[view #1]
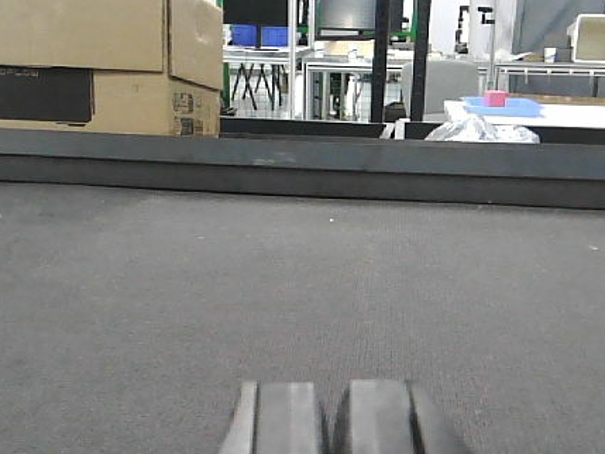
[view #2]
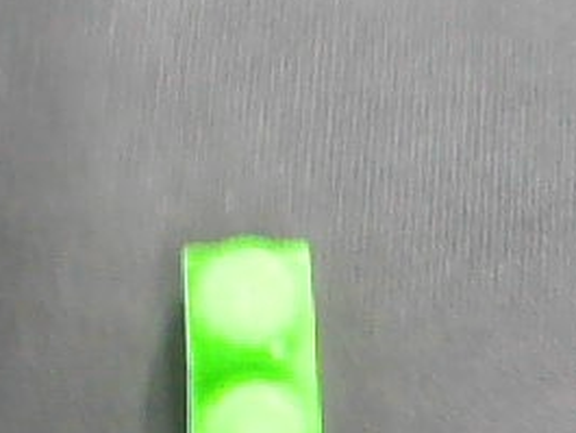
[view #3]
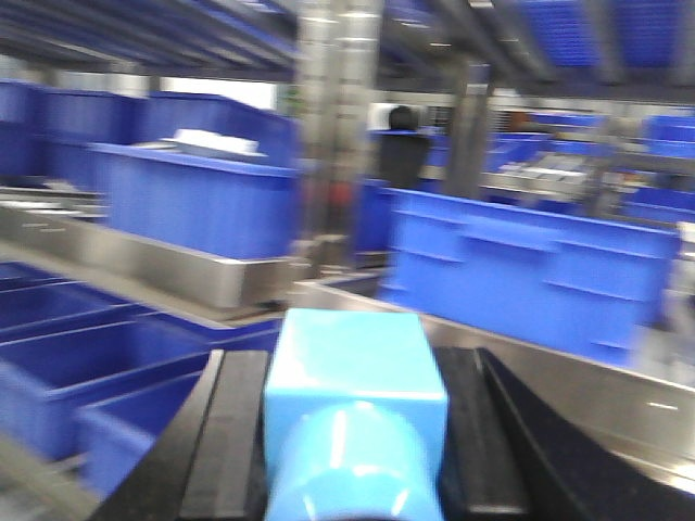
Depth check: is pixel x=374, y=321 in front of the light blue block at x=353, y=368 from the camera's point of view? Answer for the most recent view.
no

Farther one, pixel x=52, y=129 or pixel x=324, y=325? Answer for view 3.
pixel x=52, y=129

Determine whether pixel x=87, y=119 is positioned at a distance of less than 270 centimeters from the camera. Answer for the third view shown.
yes

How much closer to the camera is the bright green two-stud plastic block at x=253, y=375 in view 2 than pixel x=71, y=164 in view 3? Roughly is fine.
113 centimeters

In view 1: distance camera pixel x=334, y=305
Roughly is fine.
61 centimeters

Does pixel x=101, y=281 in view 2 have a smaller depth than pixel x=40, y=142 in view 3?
yes

